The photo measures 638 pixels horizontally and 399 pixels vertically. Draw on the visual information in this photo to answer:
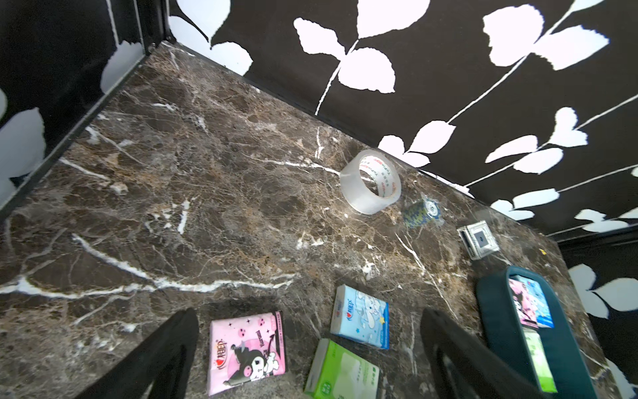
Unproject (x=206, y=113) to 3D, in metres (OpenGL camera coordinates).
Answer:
(-0.159, 0.112, -0.334)

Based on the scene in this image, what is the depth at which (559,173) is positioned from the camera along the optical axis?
0.508 metres

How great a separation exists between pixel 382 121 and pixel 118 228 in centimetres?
45.2

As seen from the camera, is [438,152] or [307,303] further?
[438,152]

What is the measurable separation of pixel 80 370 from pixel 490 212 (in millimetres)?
778

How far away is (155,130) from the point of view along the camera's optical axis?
0.289 m

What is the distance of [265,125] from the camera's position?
373 millimetres

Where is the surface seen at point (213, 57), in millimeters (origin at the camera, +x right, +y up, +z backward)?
(-178, 228, -400)

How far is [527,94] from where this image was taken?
1.251 ft

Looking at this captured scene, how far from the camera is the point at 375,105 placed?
437 millimetres

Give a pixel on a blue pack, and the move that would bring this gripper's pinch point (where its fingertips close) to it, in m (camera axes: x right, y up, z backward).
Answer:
(361, 316), offset (0.059, -0.094, -0.185)

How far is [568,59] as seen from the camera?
331 millimetres

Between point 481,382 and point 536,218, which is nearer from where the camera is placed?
point 481,382

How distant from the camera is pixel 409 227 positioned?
16.81 inches

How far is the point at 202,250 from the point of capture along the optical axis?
257 mm

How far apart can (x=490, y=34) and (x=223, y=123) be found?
407mm

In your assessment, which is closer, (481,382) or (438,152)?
(481,382)

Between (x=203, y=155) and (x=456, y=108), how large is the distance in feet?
1.461
